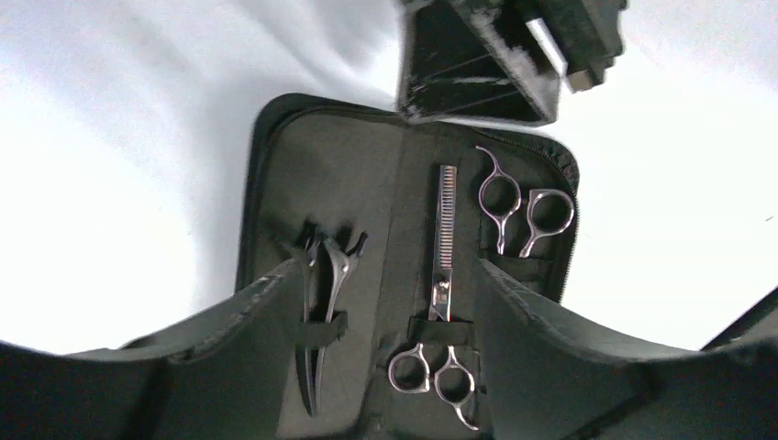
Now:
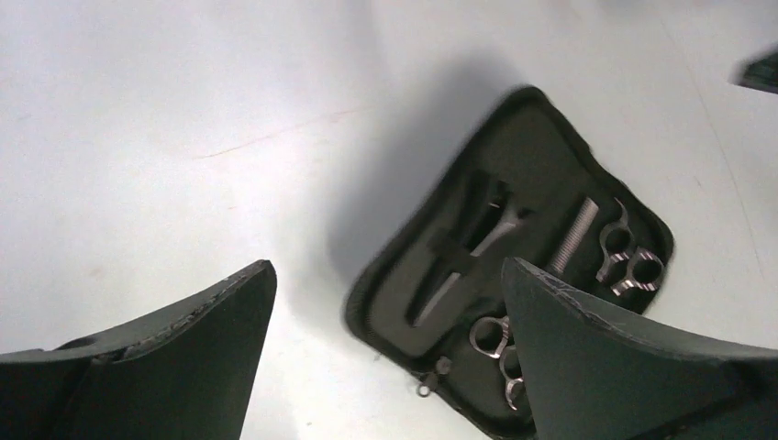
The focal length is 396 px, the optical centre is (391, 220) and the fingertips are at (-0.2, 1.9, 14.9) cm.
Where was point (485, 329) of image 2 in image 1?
[405, 365]
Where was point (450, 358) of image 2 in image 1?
[380, 416]
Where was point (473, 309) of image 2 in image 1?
[381, 350]
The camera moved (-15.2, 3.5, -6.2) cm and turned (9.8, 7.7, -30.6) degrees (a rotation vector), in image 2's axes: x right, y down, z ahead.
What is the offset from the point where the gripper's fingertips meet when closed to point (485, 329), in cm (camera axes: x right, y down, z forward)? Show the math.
Same point in image 1: (405, 365)
Lens distortion: small
Without the rotation = (405, 365) rotated by (-9.8, -7.7, 30.6) degrees = (250, 419)
Parallax in x = 250 − 485 = -235 px
Pixels from centre = 250 − 391 = -141 px
Depth = (focal length × move right − pixels from centre × move ahead) / parallax = (396 × (-15.2) − (-141) × (-6.2)) / (-235) = (-6019.2 − 874.2) / (-235) = -6893.4 / (-235) = 29.3 cm
Right of the camera = (x − centre x) × depth / focal length = (485 − 391) × 29.3 / 396 = 7.0 cm
Down from the camera = (y − centre y) × depth / focal length = (329 − 220) × 29.3 / 396 = 8.1 cm
Offset = (right, down, depth) − fingertips = (7.0, 8.1, 29.3) − (-0.2, 1.9, 14.9) = (7.2, 6.2, 14.4) cm
Between the fingers? no
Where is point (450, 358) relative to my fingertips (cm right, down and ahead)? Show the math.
Same point in image 1: (380, 416)
Lens distortion: small
Without the rotation = (380, 416) rotated by (-9.8, -7.7, 30.6) degrees = (193, 460)
Parallax in x = 193 − 450 = -257 px
Pixels from centre = 193 − 391 = -198 px
Depth = (focal length × move right − pixels from centre × move ahead) / parallax = (396 × (-15.2) − (-198) × (-6.2)) / (-257) = (-6019.2 − 1227.6) / (-257) = -7246.8 / (-257) = 28.2 cm
Right of the camera = (x − centre x) × depth / focal length = (450 − 391) × 28.2 / 396 = 4.2 cm
Down from the camera = (y − centre y) × depth / focal length = (358 − 220) × 28.2 / 396 = 9.8 cm
Offset = (right, down, depth) − fingertips = (4.2, 9.8, 28.2) − (-0.2, 1.9, 14.9) = (4.4, 7.9, 13.3) cm
Between the fingers? no
